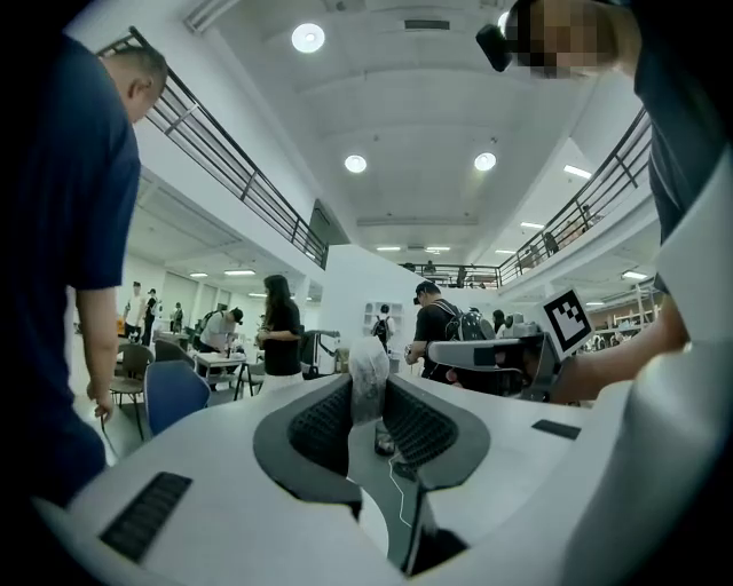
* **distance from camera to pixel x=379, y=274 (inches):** 205
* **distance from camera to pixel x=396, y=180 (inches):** 217
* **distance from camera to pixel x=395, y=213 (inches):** 288
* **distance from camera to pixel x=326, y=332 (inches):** 152
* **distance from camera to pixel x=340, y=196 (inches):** 248
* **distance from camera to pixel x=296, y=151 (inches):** 143
